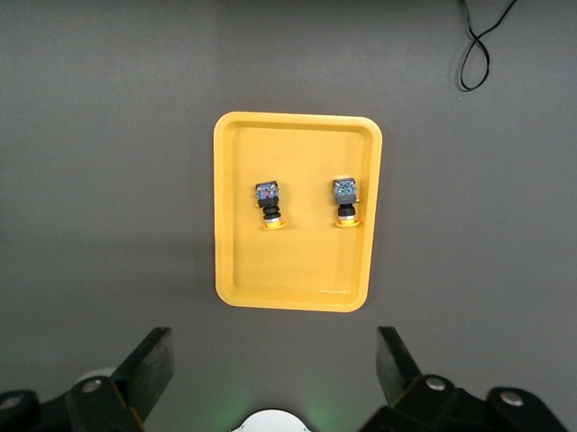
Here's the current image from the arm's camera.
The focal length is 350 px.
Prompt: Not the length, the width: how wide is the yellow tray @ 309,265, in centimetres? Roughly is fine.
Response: It measures about 26 cm.

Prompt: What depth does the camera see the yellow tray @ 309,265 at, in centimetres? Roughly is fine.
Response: Approximately 62 cm.

